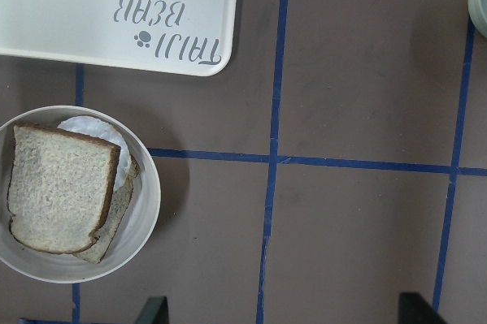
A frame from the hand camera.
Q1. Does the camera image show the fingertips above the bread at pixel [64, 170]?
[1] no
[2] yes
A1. 1

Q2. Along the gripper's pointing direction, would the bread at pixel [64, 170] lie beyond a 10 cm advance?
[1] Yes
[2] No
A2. 1

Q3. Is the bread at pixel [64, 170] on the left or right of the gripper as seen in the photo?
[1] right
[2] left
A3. 2

